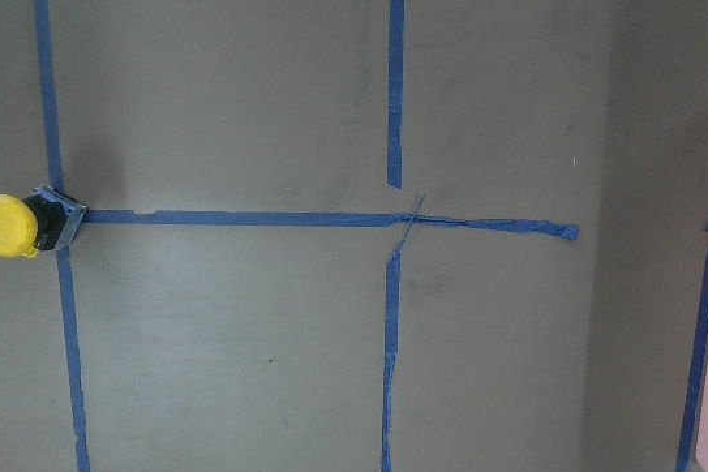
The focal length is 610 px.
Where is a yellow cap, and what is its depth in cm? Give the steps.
Pixel: (4, 223)
Opposite edges: (5, 194), (5, 256)
Span in pixels = 256 - 194 = 62 px
Real span ≈ 3.7 cm
Distance from the camera = focal length × real span / span in pixels = 610 × 3.7 / 62 = 36.4 cm
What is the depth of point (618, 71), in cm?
41.9
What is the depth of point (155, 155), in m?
0.431
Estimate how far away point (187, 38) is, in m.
0.414
